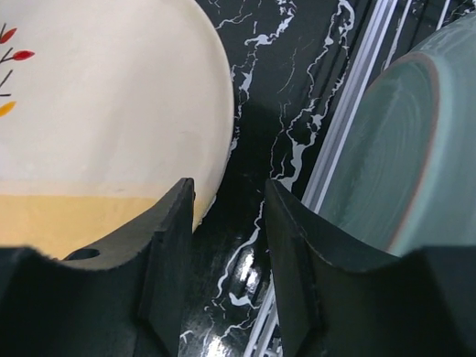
In this picture, how far from the camera is the leaf motif @ (7, 107)?
Answer: Approximately 20.1cm.
Which way is the leaf motif @ (7, 107), left or right of the gripper jaws?
Answer: Left.
